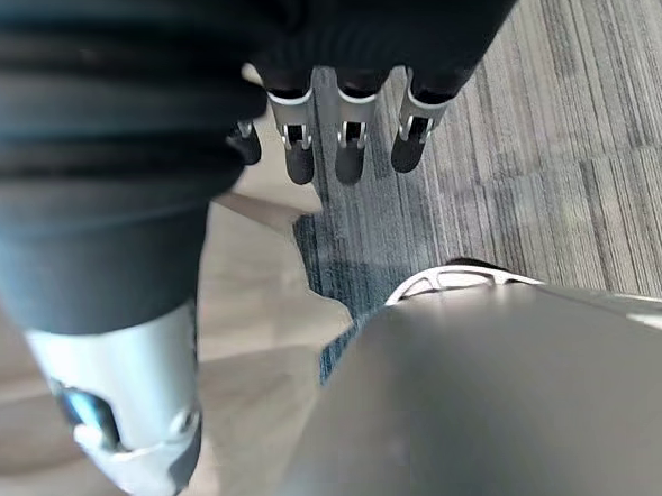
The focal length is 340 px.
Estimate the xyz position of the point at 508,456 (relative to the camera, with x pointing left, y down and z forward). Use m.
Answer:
(-0.056, 0.066, 0.104)

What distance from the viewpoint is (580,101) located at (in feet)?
1.67

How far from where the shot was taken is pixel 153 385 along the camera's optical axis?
0.215 feet

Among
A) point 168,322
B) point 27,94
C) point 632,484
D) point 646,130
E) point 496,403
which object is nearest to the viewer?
point 27,94

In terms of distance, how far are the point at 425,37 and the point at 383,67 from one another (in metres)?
0.01

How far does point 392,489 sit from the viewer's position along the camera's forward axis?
10.3 centimetres

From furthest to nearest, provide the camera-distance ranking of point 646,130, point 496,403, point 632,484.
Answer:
1. point 646,130
2. point 496,403
3. point 632,484

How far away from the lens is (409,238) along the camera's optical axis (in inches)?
22.83

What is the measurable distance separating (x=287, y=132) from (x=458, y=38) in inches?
3.37

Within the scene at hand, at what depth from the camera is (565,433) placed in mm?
107

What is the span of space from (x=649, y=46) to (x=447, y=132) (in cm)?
29.2

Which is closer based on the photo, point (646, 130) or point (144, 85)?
point (144, 85)

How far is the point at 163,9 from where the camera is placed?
0.04 meters

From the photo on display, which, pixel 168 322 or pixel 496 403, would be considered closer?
pixel 168 322

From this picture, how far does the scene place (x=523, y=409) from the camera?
120 mm

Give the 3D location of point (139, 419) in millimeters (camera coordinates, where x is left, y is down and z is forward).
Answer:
(38, 34, 66)

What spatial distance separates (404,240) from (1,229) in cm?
56.3

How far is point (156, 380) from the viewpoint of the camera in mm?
66

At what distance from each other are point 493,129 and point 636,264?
27.8cm

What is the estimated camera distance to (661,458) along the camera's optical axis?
93 millimetres

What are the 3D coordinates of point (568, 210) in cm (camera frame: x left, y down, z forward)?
(-34.6, -5.5, 50.0)

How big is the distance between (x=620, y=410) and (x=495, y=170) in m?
0.49

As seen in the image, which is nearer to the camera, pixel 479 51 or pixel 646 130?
pixel 479 51
